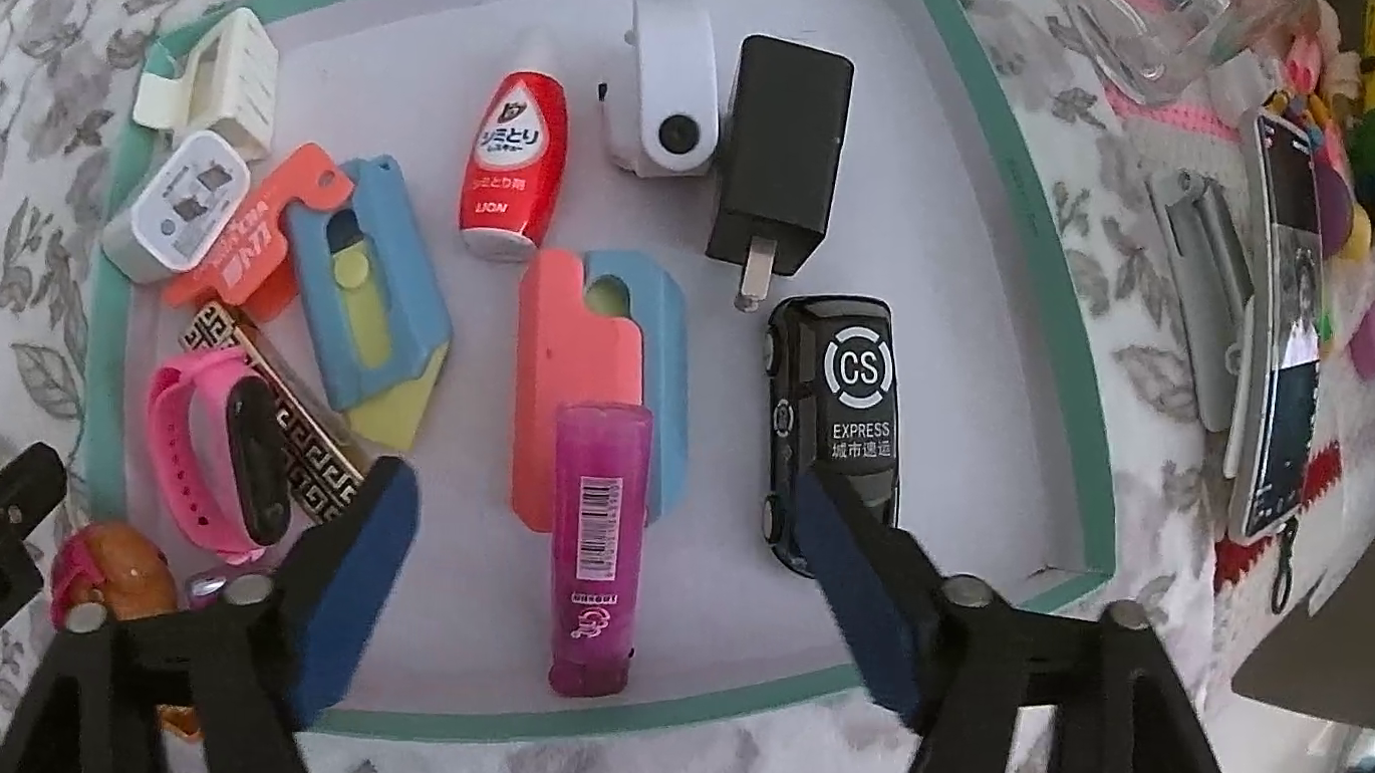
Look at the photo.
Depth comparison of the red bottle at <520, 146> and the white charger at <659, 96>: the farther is the red bottle.
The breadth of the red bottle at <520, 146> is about 0.03 meters.
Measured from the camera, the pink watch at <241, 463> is 0.13 meters away.
